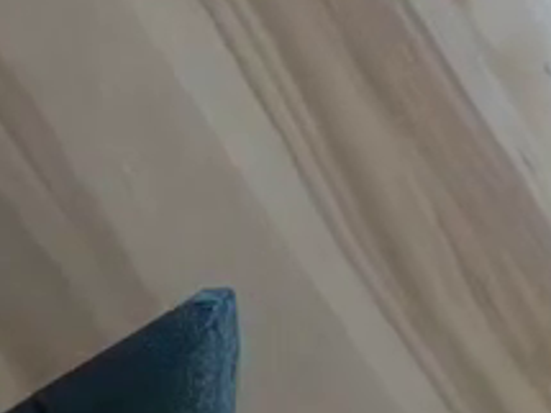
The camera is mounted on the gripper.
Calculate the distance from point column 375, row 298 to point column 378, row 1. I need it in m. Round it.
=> Approximately 0.09 m
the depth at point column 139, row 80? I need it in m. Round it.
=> Approximately 0.22 m
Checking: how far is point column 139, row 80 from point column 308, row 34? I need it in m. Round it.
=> Approximately 0.05 m
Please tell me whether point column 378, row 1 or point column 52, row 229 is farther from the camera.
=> Point column 378, row 1
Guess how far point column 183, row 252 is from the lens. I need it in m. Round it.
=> Approximately 0.22 m
